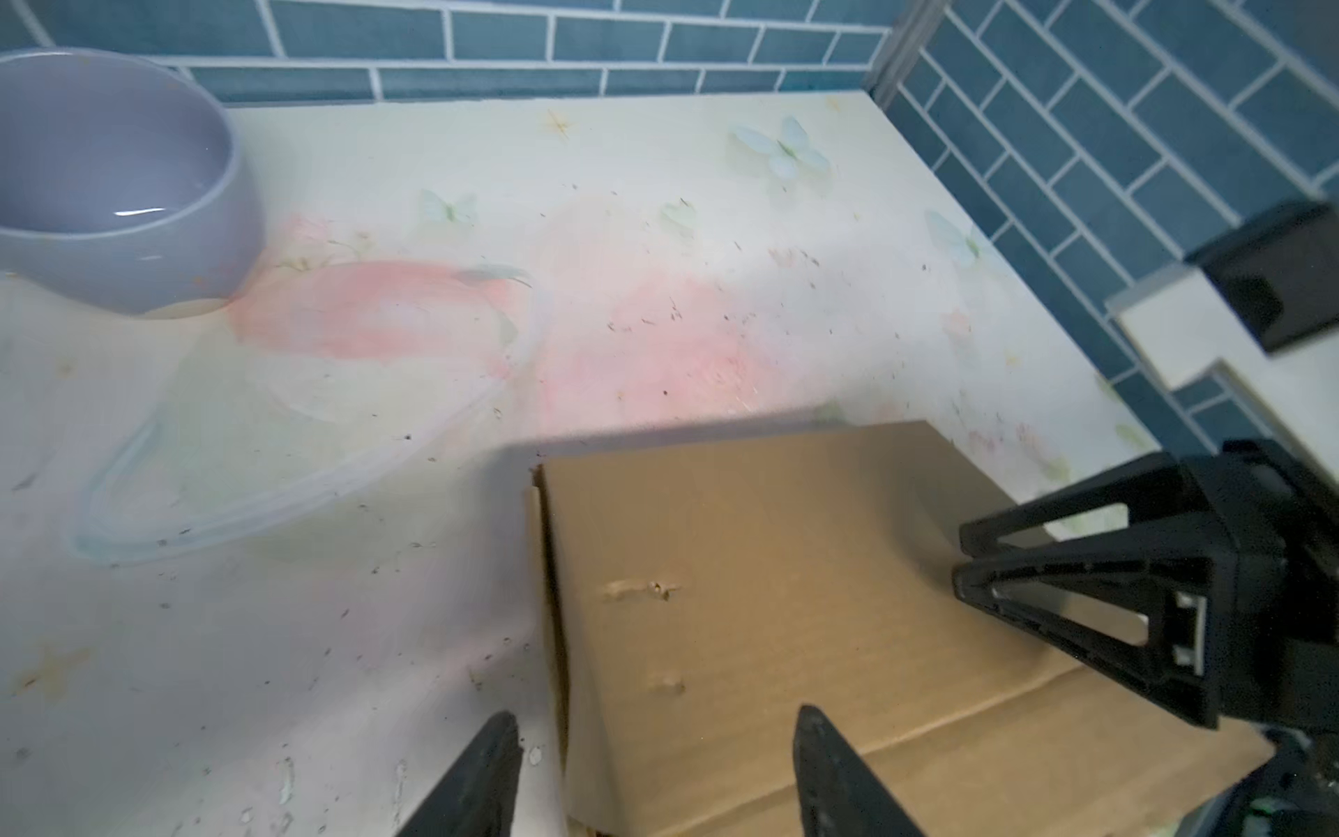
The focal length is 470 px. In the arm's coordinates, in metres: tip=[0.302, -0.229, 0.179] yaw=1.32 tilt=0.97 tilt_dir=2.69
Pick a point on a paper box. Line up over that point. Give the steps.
Paper box: pixel (760, 544)
Spot straight below the gripper: (581, 724)
Gap right in the picture: about 0.080 m
Gap up in the picture: about 0.067 m
Picture right, in the arm's axes = (cos(yaw), sin(yaw)) = (cos(1.32), sin(1.32)) = (0.248, 0.969)
Picture up, in the arm's axes = (-sin(yaw), cos(yaw)) = (-0.969, 0.248)
Move = gap right * picture right + gap up * picture up = 0.080 * (0.248, 0.969) + 0.067 * (-0.969, 0.248) = (-0.045, 0.094) m
Target = tip + move = (0.302, -0.229) + (-0.045, 0.094) = (0.257, -0.135) m
Distance to move = sqrt((-0.045)^2 + 0.094^2) = 0.104 m
Lined up to begin with (within 0.02 m)? 0.104 >= 0.02, so no
